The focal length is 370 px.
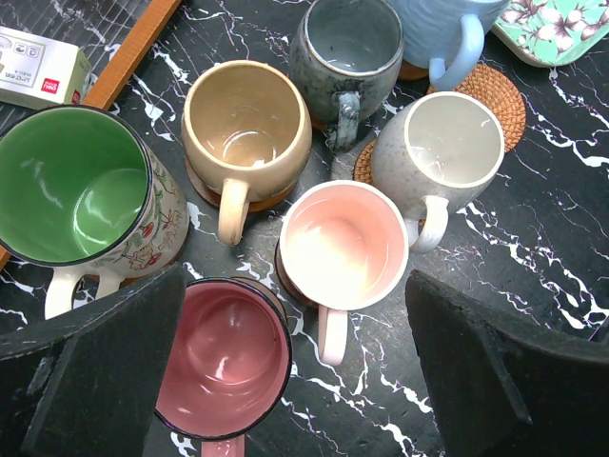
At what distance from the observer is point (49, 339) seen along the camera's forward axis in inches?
3.01

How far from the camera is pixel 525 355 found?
71 mm

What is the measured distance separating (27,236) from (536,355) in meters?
0.276

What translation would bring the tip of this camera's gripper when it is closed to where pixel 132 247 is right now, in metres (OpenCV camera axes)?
(-0.103, -0.009, 0.086)

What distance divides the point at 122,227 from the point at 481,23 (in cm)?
33.8

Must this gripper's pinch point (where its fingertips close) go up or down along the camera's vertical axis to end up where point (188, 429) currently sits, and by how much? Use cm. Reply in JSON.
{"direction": "down", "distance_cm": 8.7}

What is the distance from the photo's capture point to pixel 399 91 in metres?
0.384

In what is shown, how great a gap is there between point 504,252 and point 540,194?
2.92 inches

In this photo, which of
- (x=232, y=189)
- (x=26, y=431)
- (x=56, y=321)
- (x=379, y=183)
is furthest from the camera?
(x=379, y=183)

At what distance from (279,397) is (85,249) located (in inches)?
8.37

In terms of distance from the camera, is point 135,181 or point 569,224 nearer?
point 135,181

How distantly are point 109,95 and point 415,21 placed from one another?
273mm

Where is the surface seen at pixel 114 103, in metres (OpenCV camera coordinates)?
(-0.178, -0.124, 0.360)

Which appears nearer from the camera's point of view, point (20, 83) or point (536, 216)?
point (20, 83)

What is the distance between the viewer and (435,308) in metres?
0.117

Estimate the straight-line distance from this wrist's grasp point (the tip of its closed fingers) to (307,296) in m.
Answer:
0.100

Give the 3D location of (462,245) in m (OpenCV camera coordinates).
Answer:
(0.159, 0.014, 0.358)

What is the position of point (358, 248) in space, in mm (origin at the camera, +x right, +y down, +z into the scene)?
(54, 16, 333)

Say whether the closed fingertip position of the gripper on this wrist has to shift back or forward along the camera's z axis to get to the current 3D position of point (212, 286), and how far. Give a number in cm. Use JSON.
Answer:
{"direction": "forward", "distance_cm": 7.3}

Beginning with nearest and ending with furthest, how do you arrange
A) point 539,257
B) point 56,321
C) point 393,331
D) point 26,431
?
point 26,431
point 56,321
point 393,331
point 539,257

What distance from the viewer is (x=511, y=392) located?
0.074 meters

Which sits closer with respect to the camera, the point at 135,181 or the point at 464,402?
the point at 464,402

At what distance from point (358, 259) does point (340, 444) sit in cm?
15.8

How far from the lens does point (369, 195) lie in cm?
26.2

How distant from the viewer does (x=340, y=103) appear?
11.32 inches

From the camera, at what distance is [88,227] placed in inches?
12.41

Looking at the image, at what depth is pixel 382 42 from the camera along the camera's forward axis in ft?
1.026
